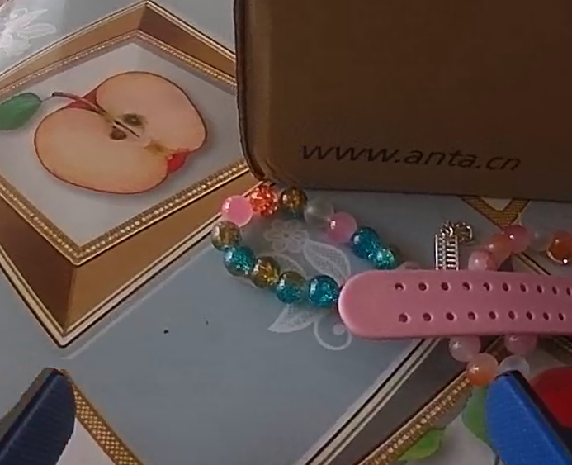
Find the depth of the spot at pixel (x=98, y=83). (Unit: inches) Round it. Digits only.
8
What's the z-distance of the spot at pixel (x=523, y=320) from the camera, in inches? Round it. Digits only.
5
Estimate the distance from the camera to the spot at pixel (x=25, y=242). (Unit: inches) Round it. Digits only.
7
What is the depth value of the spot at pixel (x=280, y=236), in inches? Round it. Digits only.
7
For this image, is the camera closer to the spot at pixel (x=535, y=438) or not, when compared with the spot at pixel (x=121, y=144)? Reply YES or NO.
YES
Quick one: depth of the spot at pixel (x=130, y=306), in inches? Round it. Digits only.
6
